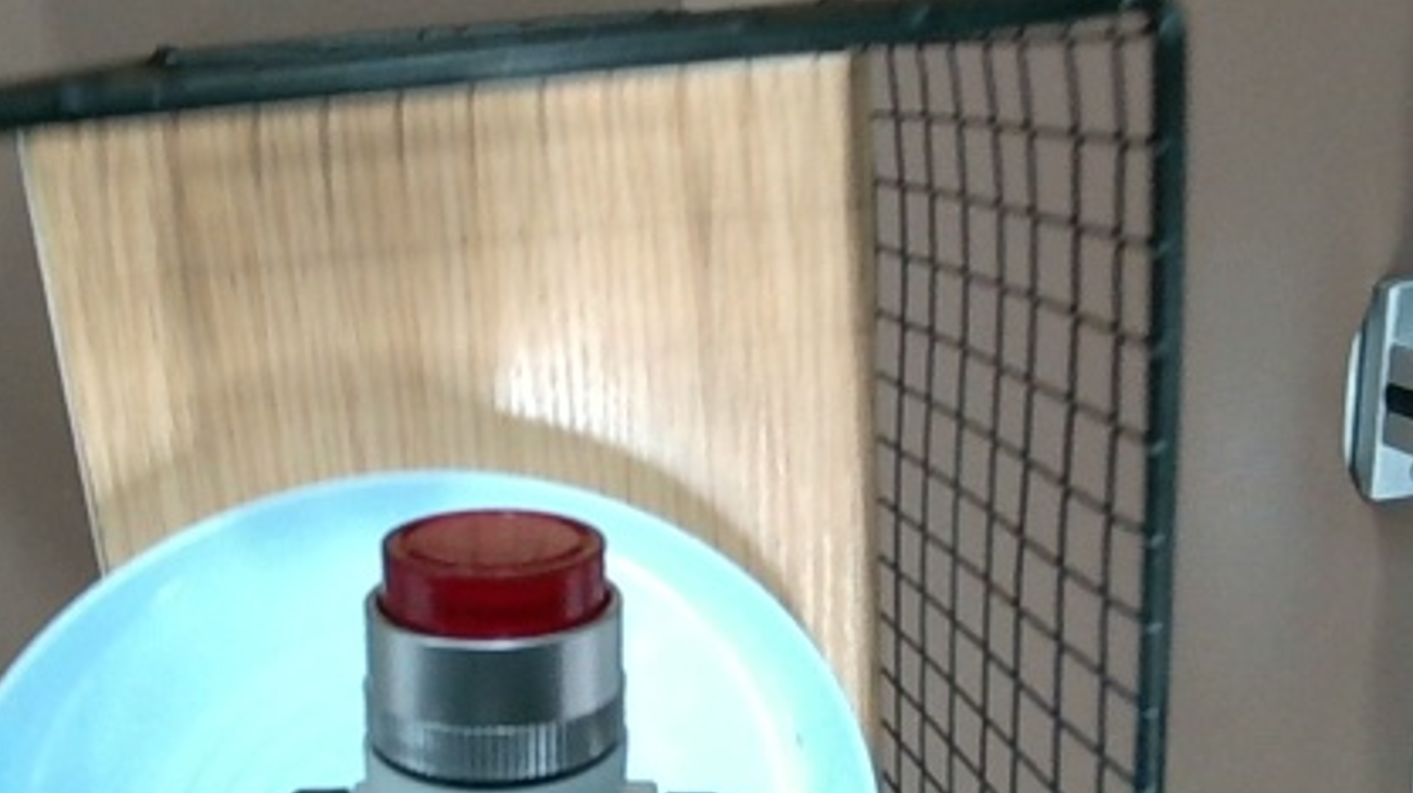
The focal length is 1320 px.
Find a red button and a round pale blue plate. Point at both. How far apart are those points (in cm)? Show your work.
Red button: at (465, 574), depth ≈ 13.2 cm
Round pale blue plate: at (127, 767), depth ≈ 25.3 cm
Difference across the image ≈ 9.2 cm
Depth difference = 25.3 − 13.2 = 12.1 cm
Distance = √(difference across the image² + depth difference²) = √(9.2² + 12.1²) = 15.2 cm
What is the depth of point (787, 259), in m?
0.25
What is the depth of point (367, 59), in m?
0.15
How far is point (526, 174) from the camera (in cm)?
23.7
